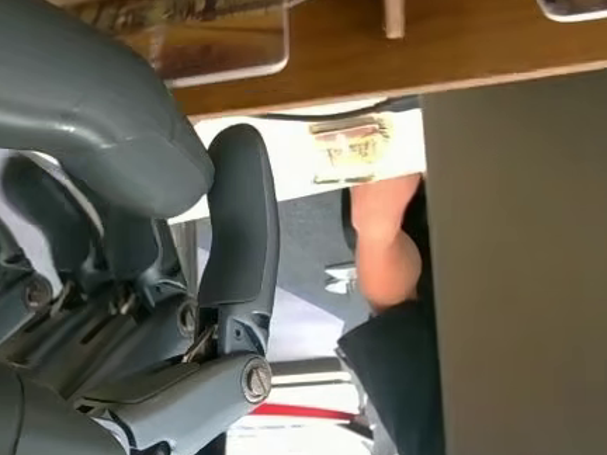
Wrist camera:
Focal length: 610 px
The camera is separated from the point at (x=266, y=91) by 0.175 m.
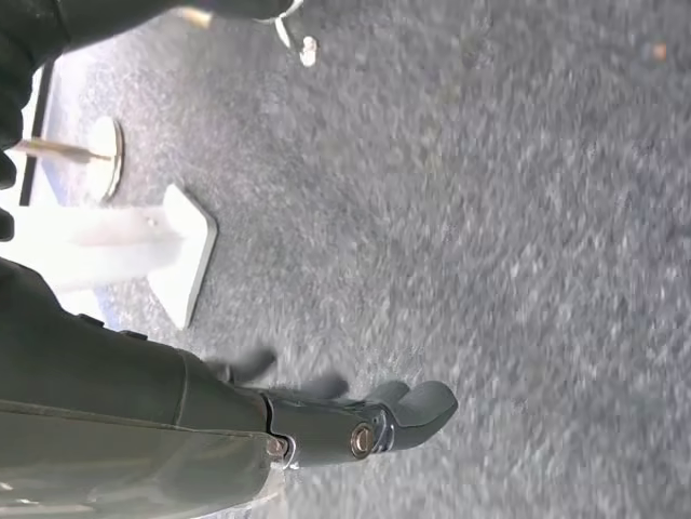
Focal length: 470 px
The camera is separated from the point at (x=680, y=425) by 0.542 m.
